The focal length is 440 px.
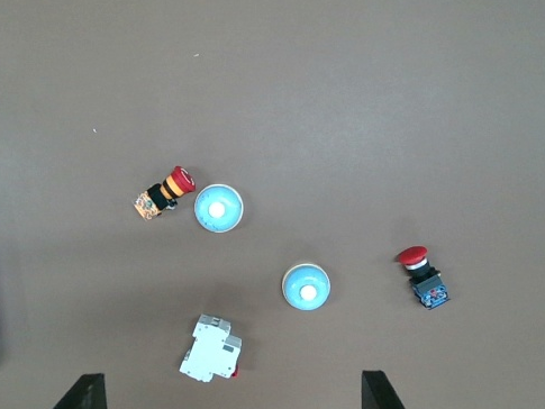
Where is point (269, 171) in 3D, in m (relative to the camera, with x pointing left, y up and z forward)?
(0.005, 0.043, 0.577)

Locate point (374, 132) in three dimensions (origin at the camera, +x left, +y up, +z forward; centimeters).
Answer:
(-13.3, 9.4, 57.3)

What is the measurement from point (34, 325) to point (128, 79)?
36.3 centimetres

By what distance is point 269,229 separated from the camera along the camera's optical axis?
58.3 cm

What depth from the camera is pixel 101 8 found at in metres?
0.559

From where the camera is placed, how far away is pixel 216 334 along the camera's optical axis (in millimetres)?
559

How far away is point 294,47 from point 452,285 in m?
0.379

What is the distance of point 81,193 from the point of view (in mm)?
578

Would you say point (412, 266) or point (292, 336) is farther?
point (292, 336)

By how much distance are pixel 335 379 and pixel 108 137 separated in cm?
45.2

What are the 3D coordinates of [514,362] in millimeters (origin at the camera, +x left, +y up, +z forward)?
(-335, -219, 597)

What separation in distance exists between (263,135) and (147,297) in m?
0.270

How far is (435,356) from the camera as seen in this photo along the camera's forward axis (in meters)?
0.597

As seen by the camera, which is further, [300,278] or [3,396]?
[3,396]

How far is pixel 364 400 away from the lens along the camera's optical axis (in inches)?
5.56

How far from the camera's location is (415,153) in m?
0.576

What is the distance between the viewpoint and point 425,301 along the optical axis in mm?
564

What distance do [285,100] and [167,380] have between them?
1.367 ft

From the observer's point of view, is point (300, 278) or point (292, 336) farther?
point (292, 336)

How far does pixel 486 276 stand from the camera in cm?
58.8

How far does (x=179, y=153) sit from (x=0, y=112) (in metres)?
0.244
